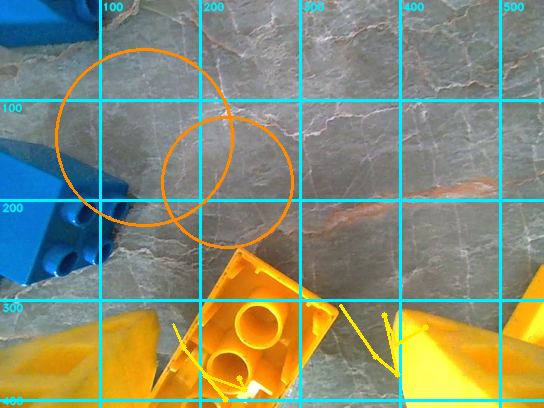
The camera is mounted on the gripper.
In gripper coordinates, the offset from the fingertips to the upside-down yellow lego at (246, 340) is 0.3 inches left, 0.1 inches down and 0.1 inches back.
